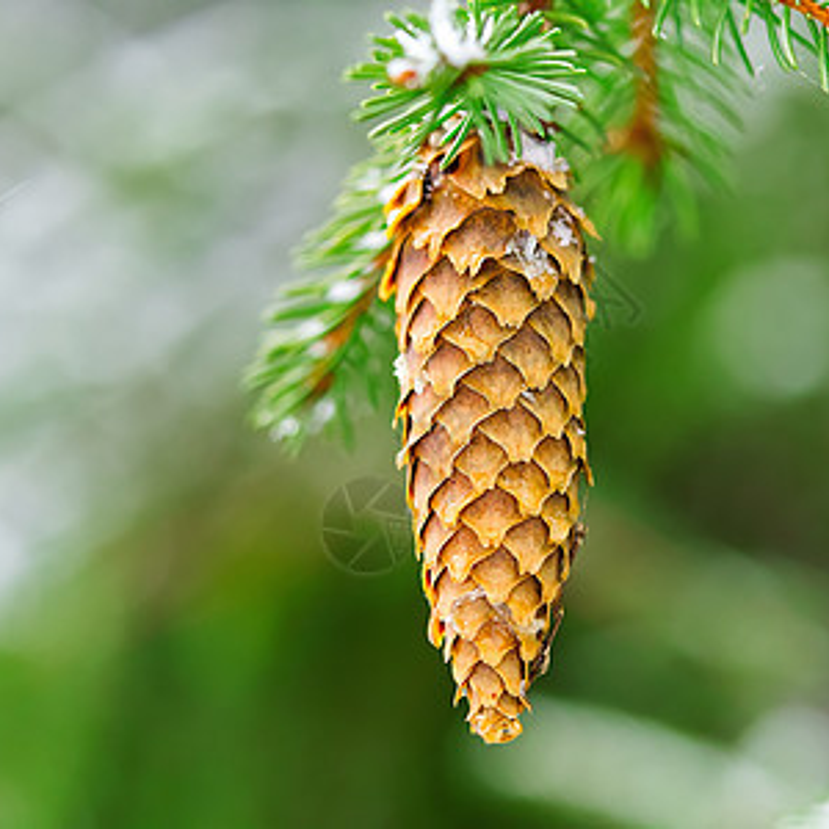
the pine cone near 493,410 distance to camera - 36.1cm.
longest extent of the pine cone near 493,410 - 11.8cm.
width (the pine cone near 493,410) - 3.6cm.
